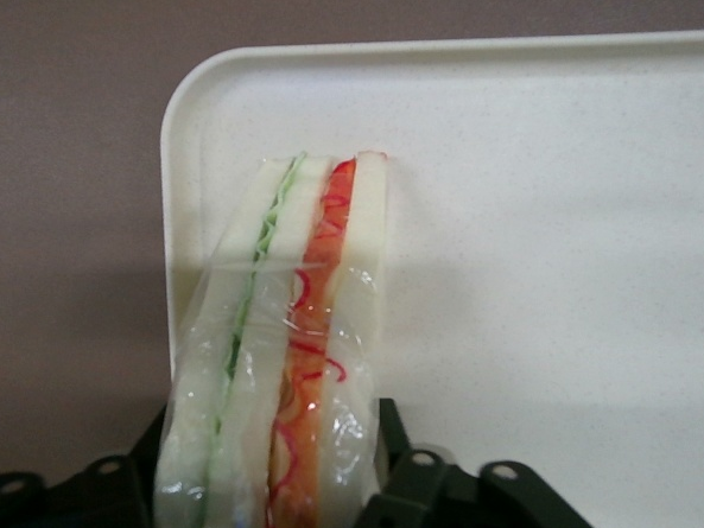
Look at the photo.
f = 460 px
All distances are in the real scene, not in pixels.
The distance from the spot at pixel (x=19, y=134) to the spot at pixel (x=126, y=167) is 51 mm.
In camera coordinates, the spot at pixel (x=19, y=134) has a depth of 194 mm.
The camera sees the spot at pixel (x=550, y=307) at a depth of 175 mm.
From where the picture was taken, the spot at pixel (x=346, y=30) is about 175 mm away.
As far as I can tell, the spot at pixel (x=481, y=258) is 176 mm from the camera.
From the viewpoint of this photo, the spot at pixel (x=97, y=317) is 199 mm away.
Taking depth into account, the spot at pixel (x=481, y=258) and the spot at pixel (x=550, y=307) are 32 mm apart.
